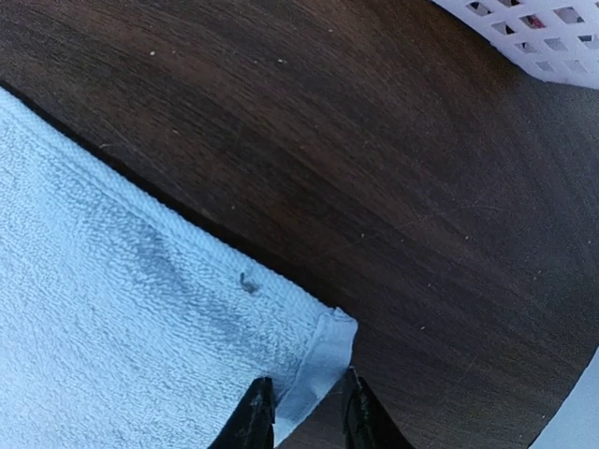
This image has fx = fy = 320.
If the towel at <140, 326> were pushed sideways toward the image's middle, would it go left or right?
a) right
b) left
a
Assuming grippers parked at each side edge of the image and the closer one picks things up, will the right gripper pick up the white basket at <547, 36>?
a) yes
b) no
a
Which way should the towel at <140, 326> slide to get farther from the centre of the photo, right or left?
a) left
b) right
a
